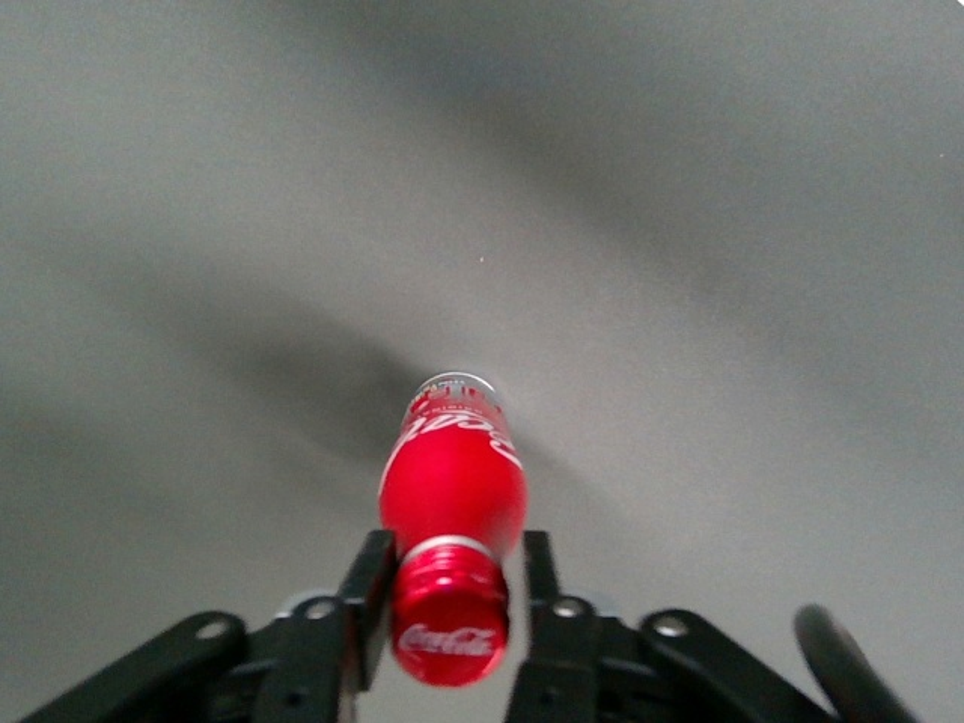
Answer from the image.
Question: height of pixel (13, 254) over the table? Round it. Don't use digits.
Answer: Zero centimetres

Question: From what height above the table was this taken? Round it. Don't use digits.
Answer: Twenty-nine centimetres

